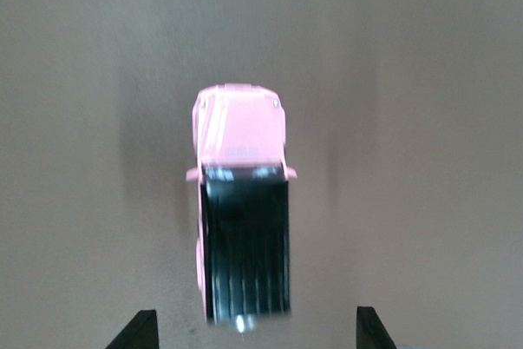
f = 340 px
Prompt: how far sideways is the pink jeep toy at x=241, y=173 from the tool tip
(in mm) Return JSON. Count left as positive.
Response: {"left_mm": 5}

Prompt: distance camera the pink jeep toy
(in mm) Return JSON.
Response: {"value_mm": 136}

